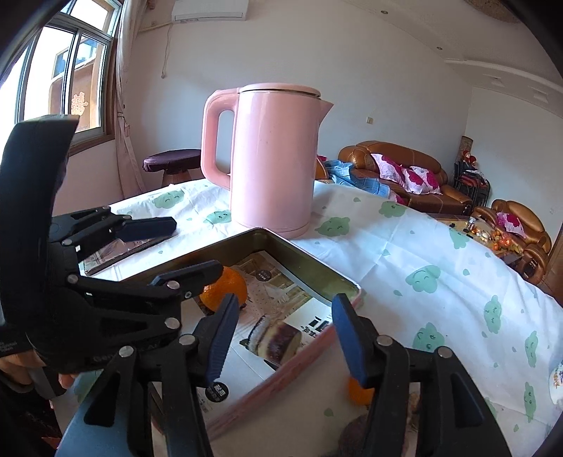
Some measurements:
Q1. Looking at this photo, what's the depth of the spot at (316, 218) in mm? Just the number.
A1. 389

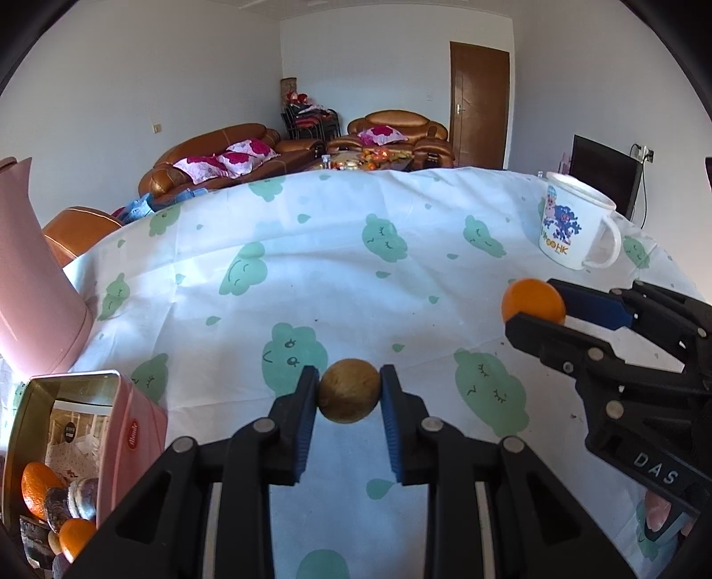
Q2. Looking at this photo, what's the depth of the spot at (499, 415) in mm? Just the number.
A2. 132

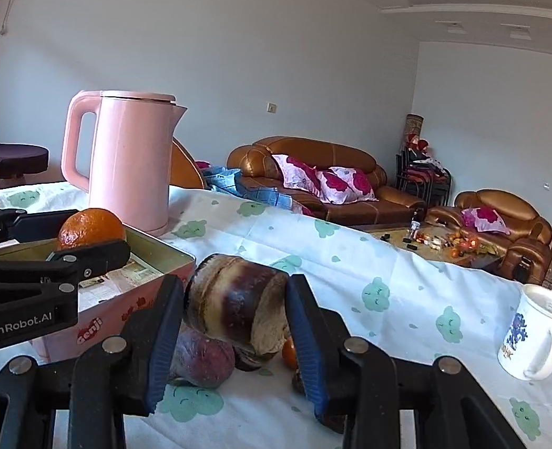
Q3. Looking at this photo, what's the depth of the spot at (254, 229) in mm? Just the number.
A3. 528

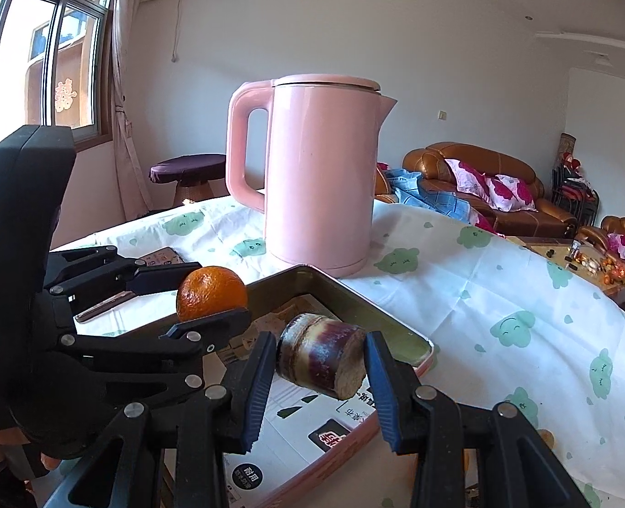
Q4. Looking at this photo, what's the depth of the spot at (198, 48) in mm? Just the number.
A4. 1682

